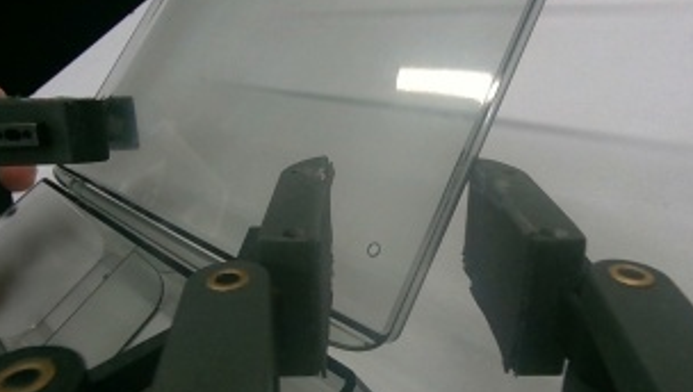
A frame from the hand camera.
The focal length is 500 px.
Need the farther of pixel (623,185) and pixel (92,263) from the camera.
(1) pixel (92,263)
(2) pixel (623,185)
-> 1
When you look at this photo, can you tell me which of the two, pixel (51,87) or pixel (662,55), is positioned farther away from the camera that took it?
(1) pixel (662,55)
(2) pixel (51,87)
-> 2
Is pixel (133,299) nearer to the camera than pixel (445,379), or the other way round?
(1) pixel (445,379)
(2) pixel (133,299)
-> 1
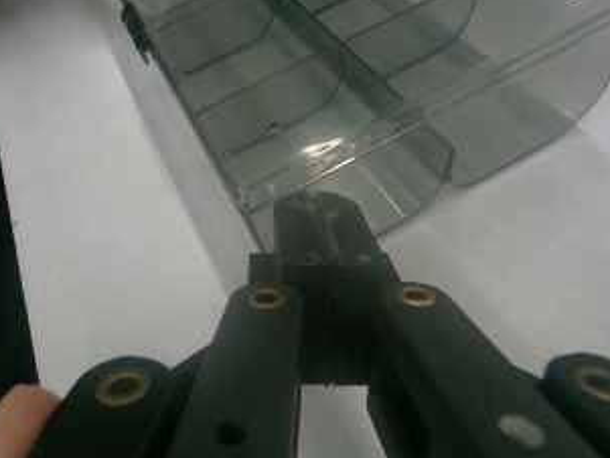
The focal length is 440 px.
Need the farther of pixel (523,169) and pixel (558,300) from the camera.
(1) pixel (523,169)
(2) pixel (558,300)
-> 1
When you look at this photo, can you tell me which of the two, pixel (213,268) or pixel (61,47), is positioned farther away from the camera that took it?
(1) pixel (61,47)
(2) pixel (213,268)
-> 1
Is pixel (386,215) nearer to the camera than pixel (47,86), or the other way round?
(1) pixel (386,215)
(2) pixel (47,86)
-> 1
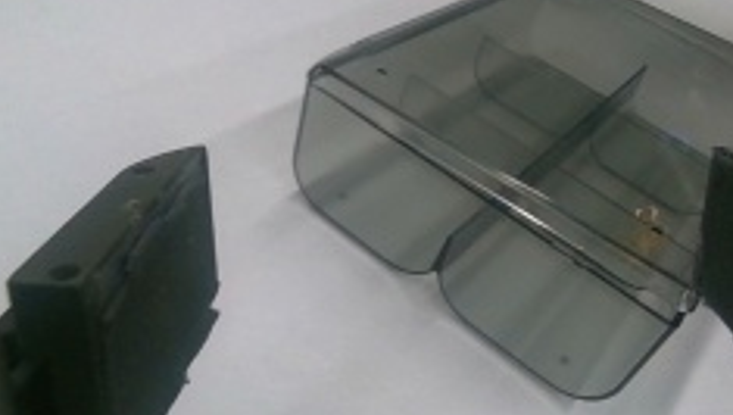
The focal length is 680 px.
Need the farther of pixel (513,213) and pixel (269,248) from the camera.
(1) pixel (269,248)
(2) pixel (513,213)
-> 1
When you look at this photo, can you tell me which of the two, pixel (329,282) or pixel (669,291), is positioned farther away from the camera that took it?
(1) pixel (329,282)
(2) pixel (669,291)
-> 1
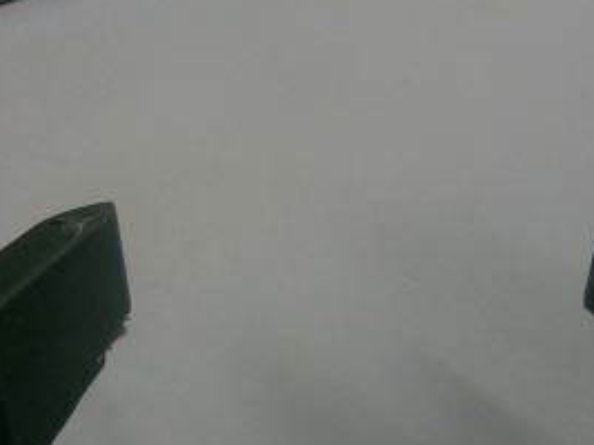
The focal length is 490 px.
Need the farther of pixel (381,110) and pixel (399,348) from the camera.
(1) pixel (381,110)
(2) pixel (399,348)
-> 1
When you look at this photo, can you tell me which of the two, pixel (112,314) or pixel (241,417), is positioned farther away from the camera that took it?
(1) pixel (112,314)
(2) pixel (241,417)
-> 2
